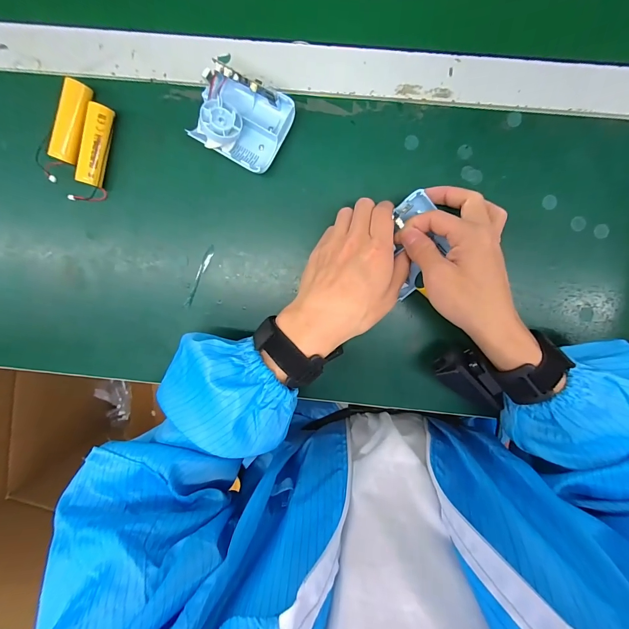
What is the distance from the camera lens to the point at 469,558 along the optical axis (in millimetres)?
183

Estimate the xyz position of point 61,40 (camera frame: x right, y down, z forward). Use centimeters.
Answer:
(-24.0, -26.0, 31.0)

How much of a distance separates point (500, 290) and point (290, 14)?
1.52m

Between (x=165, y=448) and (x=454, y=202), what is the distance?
1.051ft

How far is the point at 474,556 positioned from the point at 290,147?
0.34m

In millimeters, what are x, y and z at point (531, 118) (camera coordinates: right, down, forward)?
(202, -182, 304)

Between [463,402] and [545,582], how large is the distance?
0.16 metres

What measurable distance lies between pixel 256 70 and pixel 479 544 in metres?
0.40

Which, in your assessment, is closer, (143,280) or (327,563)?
(327,563)

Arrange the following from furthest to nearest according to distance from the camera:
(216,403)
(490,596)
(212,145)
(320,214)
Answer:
(320,214) → (212,145) → (216,403) → (490,596)

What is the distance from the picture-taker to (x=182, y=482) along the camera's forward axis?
0.847 ft

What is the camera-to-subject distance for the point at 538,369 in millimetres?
242

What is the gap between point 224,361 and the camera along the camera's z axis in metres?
0.25

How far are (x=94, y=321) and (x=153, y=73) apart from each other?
0.25m

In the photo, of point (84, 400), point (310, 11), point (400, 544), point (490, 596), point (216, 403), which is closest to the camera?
point (490, 596)

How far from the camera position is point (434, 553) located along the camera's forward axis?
198mm

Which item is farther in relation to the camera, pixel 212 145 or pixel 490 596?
pixel 212 145

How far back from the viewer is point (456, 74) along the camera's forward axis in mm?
299

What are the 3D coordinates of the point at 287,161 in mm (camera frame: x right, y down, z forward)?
(-26, -150, 319)

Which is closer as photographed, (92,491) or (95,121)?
(92,491)

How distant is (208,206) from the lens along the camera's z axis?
0.33 metres

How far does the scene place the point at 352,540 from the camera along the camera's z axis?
0.20 meters

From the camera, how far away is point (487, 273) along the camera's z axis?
0.24 m
